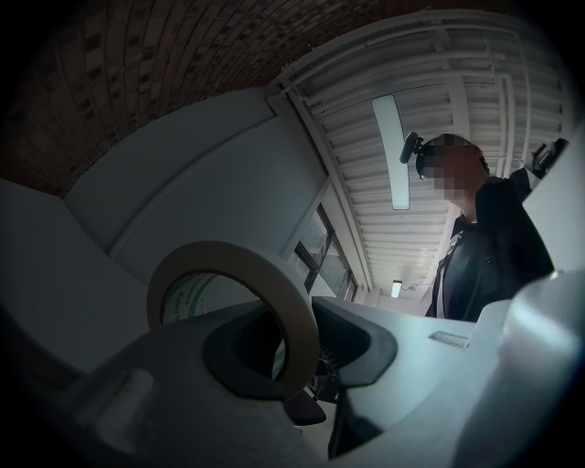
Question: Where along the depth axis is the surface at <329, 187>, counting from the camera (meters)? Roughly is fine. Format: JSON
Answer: {"value_m": 1.9}

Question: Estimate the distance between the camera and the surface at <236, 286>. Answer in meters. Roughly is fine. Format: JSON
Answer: {"value_m": 0.9}

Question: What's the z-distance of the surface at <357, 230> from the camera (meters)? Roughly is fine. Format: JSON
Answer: {"value_m": 2.4}

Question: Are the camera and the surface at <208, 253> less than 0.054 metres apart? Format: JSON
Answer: {"value": false}

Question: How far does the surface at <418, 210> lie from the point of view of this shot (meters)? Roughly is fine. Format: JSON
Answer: {"value_m": 1.7}

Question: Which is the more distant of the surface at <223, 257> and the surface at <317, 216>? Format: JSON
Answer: {"value": "surface at <317, 216>"}

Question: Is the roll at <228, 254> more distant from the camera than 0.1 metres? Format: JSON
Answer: {"value": false}

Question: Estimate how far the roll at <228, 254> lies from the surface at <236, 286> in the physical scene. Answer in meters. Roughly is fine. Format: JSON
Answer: {"value_m": 0.9}

